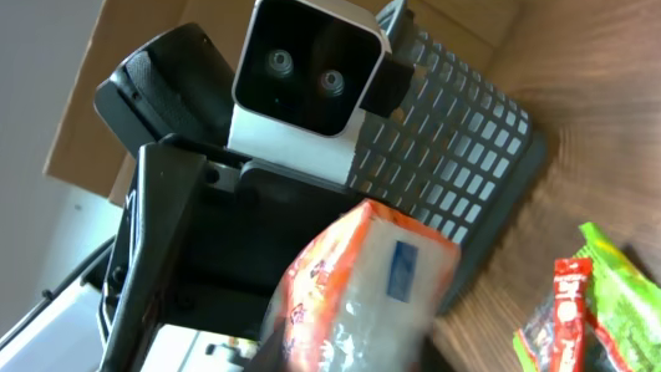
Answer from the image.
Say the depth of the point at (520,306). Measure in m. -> Seen from the camera, the point at (520,306) lies at a depth of 0.460 meters.
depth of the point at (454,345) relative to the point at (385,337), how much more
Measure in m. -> With the point at (385,337) set to zero depth, the point at (454,345) sits at 0.466 meters.
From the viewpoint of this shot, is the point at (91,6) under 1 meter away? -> No.
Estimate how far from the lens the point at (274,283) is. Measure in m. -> The point at (274,283) lies at roughly 0.162 meters from the camera.
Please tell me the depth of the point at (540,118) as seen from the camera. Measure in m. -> From where the picture was taken, the point at (540,118) is about 0.592 meters away.
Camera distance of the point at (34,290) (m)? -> Judging by eye, the point at (34,290) is 2.479 meters from the camera.
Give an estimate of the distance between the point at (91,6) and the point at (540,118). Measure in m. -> distance from the point at (91,6) to the point at (540,118) is roughly 2.297 meters
